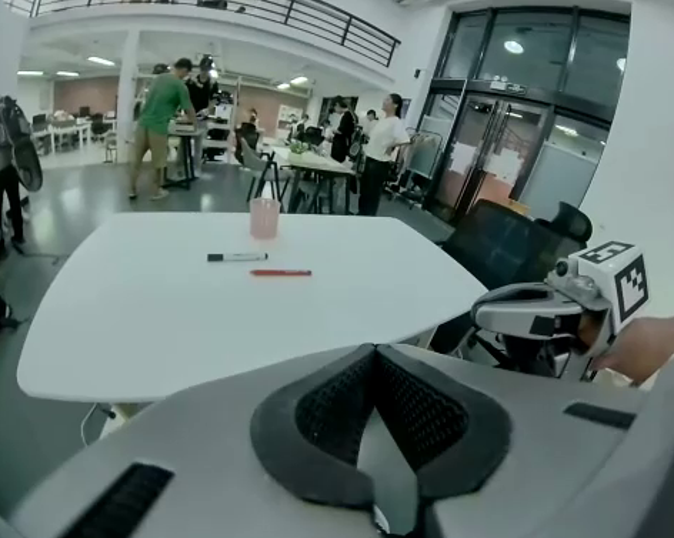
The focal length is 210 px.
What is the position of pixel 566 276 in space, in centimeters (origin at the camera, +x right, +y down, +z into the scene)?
(25.1, 1.8, 16.2)

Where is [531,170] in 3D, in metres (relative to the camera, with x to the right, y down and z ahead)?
(2.850, -1.397, 2.192)

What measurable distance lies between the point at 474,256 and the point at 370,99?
5.321 metres

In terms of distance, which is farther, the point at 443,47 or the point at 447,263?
the point at 443,47

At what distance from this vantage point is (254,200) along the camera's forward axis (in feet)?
2.059

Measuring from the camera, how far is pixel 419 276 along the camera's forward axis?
0.659 metres

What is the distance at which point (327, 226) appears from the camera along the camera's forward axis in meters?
0.823

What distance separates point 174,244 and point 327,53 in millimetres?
4882

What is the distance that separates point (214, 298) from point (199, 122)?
3.383 meters

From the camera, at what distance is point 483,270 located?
97.8cm

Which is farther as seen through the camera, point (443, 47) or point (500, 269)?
point (443, 47)

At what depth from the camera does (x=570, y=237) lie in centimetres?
79.0

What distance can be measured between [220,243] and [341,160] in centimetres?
217.5

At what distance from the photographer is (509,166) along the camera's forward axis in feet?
8.109

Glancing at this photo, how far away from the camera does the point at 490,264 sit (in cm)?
95.6

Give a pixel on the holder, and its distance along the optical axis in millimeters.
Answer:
(264, 219), 610 millimeters

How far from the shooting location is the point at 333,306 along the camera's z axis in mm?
492

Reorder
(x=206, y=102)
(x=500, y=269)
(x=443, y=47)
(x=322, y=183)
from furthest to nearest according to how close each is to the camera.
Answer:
(x=443, y=47)
(x=206, y=102)
(x=322, y=183)
(x=500, y=269)
